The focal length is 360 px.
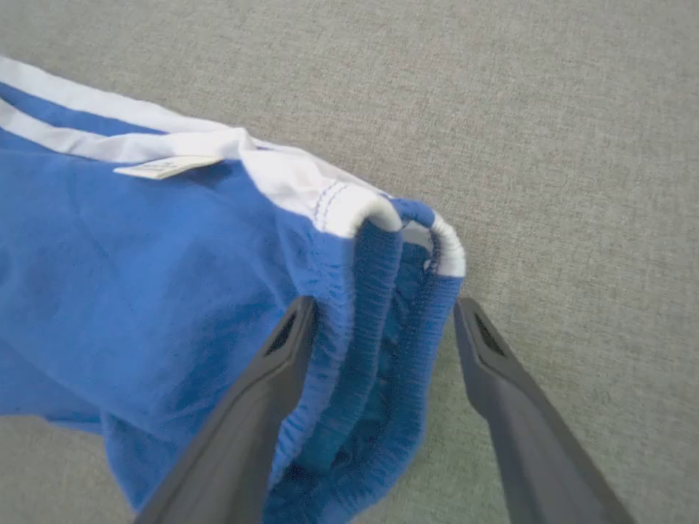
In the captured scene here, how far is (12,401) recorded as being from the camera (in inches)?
5.67

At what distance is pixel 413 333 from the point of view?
123mm

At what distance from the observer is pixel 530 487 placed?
56 millimetres

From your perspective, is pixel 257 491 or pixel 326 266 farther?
pixel 326 266

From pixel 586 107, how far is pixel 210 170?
0.167 meters

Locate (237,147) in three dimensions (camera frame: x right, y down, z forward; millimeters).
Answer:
(-43, -44, 141)

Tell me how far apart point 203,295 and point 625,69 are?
0.213m

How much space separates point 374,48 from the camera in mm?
182

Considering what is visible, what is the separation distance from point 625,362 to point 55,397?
21.1 centimetres

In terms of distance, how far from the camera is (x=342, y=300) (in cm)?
9.8

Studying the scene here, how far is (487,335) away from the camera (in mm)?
88

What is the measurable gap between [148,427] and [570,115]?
0.206 meters

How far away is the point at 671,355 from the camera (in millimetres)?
118

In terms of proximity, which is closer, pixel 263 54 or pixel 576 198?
pixel 576 198

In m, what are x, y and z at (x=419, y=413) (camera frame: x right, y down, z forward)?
(0.024, 0.051, 0.120)

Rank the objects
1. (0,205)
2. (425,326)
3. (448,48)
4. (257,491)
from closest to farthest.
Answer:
1. (257,491)
2. (425,326)
3. (0,205)
4. (448,48)

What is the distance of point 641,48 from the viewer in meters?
0.162

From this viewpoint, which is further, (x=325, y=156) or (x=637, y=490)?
(x=325, y=156)

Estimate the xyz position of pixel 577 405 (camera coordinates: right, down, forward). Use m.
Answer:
(0.081, 0.051, 0.120)

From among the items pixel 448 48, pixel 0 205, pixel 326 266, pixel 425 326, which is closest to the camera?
pixel 326 266

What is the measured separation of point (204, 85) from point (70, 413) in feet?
0.515

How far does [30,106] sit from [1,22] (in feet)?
0.362

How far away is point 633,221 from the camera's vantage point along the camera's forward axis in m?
0.133
